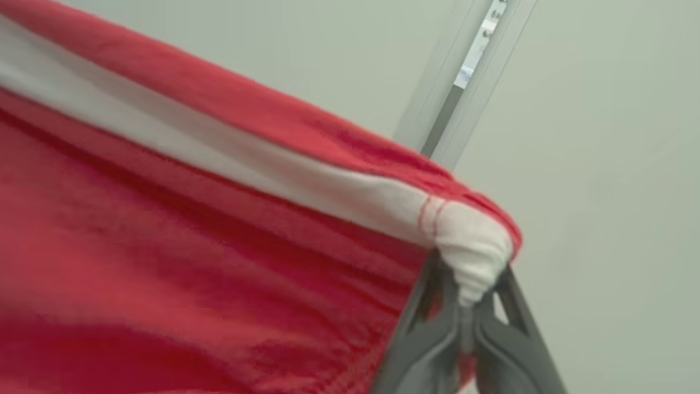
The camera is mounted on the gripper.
Input: From where this photo was taken, how far away is the spot at column 488, row 90?
Output: about 617 mm
Input: If I drew a straight line from the spot at column 672, row 316 to the spot at column 531, row 90, how long would it be?
Output: about 317 mm
Input: What's the depth of the spot at column 543, row 109 in this frame?
Output: about 584 mm
Input: camera to the spot at column 613, row 265 distance pls
Output: about 538 mm
Input: Camera distance of the spot at column 672, row 316?
Output: about 511 mm
Input: What depth does the camera see the spot at column 531, row 90 at?
Output: about 591 mm
Input: Now find how far the spot at column 543, row 109 is from the spot at column 613, row 265.
Output: about 207 mm
